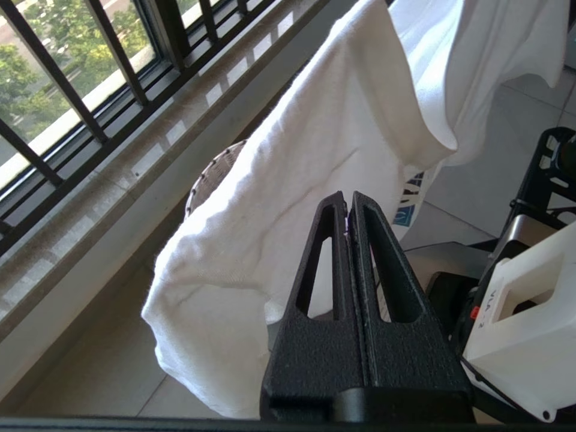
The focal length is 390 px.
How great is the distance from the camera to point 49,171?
782 mm

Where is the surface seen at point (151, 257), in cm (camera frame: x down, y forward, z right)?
(11.3, 107.2, -36.7)

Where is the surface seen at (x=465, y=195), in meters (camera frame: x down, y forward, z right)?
(-0.060, 1.121, 0.527)

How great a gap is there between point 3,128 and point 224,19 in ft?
1.93

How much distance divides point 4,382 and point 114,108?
619 mm

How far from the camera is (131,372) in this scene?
92.7cm

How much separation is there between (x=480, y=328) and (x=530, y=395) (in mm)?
96

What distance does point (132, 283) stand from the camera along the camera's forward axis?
1.03 meters

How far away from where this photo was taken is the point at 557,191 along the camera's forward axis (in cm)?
62.0

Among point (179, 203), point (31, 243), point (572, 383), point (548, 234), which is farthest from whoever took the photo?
point (179, 203)

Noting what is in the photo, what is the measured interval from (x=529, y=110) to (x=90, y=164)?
52.77 inches

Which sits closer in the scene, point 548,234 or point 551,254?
point 551,254

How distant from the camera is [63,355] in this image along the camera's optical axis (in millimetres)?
949

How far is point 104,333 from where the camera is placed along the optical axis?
3.197ft

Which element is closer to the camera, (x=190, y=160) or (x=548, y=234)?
(x=548, y=234)

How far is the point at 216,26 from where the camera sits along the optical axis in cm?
101.4

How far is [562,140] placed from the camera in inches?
25.24
